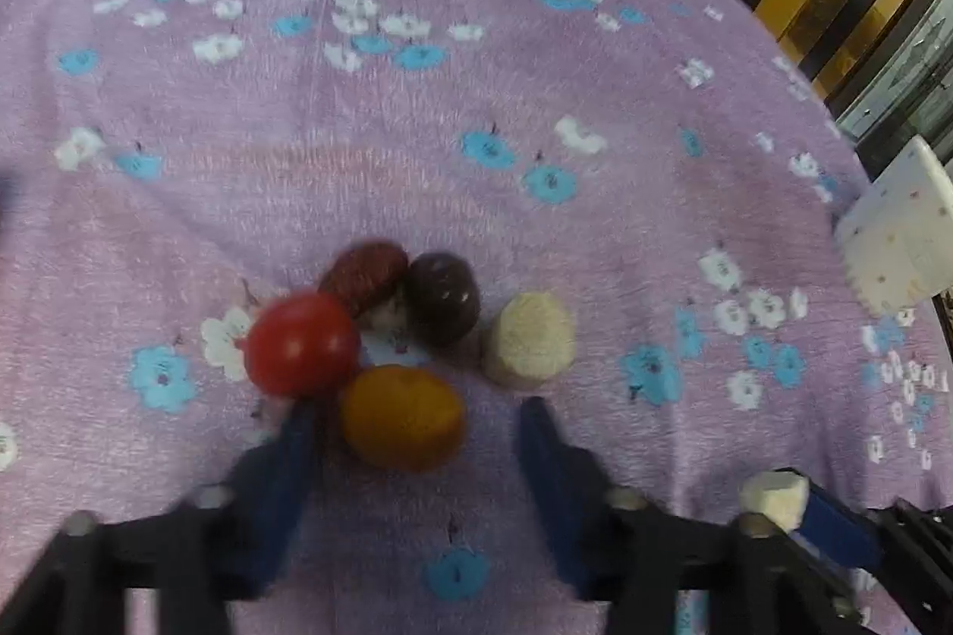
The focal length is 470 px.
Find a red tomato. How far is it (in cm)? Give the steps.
Location: (303, 347)
Edge pixels: (245, 344), (360, 344)
Span in the image = 360 − 245 = 115 px
Physical span ≈ 3.0 cm
Distance from the camera = focal length × physical span ÷ span in the image = 470 × 3.0 ÷ 115 = 12.3 cm
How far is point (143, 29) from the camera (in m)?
0.196
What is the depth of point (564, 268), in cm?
16.7
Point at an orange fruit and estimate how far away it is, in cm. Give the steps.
Location: (400, 415)
Edge pixels: (340, 409), (465, 426)
Span in the image = √((465 − 340)² + (426 − 409)²) = 126 px
Physical span ≈ 3.1 cm
Distance from the camera = focal length × physical span ÷ span in the image = 470 × 3.1 ÷ 126 = 11.6 cm
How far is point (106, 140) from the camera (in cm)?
15.8
